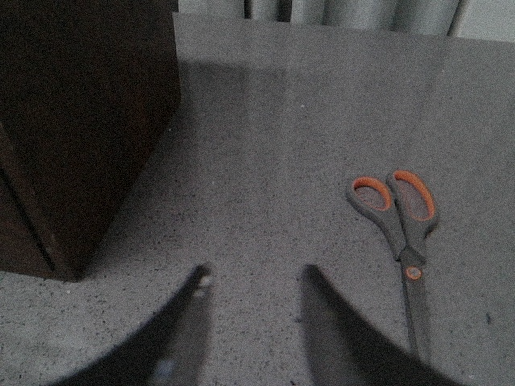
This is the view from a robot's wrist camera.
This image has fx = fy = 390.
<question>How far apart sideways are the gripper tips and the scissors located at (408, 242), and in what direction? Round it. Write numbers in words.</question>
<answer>right twelve centimetres</answer>
